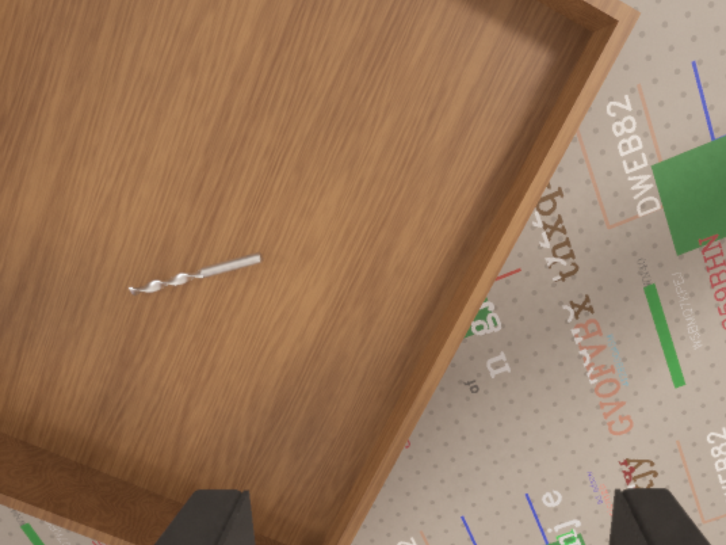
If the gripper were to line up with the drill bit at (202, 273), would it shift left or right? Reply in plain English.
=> To reach the drill bit at (202, 273), the hand has to go left.
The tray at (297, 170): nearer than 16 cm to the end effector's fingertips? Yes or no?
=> no
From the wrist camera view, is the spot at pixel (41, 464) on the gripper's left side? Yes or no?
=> yes
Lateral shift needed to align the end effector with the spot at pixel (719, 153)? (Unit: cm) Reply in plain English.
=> Laterally, the spot at pixel (719, 153) lies away from the gripper tips by 13.2 cm right.
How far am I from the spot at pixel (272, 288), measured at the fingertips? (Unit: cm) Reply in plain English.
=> The distance separating the spot at pixel (272, 288) from the fingertips is 21.4 cm.
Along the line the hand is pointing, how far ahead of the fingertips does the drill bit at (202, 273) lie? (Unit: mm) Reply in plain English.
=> Along the tool axis, the drill bit at (202, 273) sits beyond the tool tip by 194 mm.
